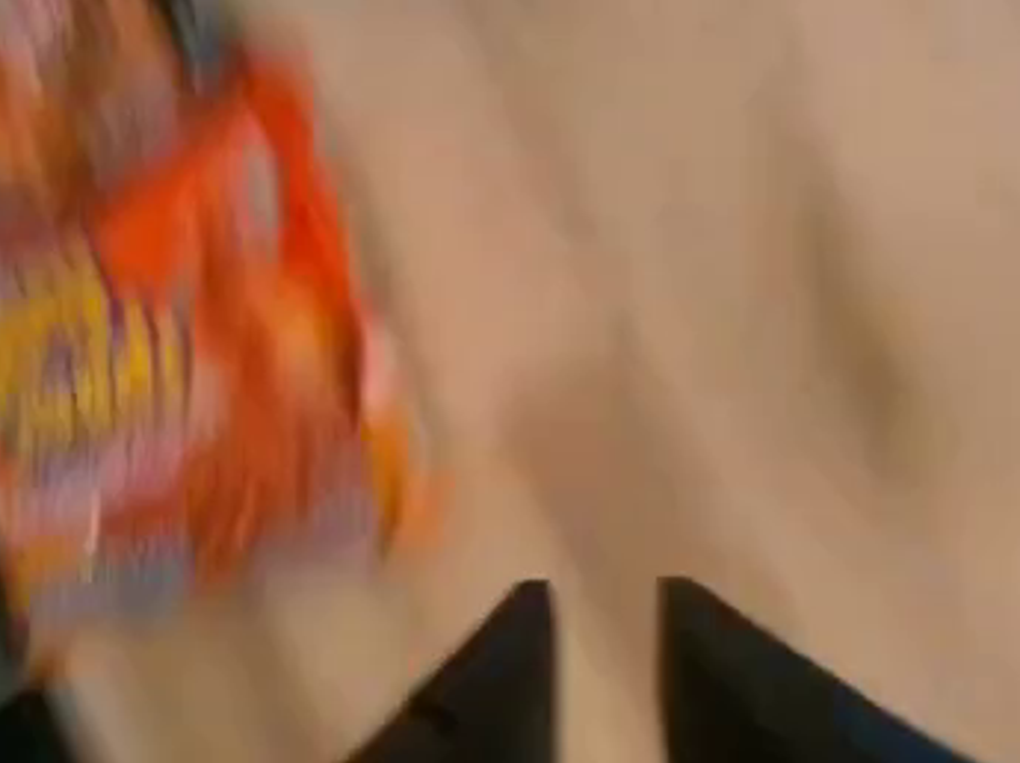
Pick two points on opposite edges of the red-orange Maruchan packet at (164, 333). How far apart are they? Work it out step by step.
Physical span: about 9.2 cm
Opposite edges: (125, 187), (231, 578)
Span in pixels = sqrt((231 - 125)^2 + (578 - 187)^2) = 405 px
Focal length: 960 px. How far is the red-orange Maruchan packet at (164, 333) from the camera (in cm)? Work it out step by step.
Distance = focal length * physical span / span in pixels = 960 * 9.2 / 405 = 21.8 cm
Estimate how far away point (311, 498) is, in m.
0.209
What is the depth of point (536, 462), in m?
0.220
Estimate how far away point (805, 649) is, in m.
0.201
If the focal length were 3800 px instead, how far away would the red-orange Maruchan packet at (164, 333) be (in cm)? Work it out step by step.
Distance = focal length * physical span / span in pixels = 3800 * 9.2 / 405 = 86.3 cm
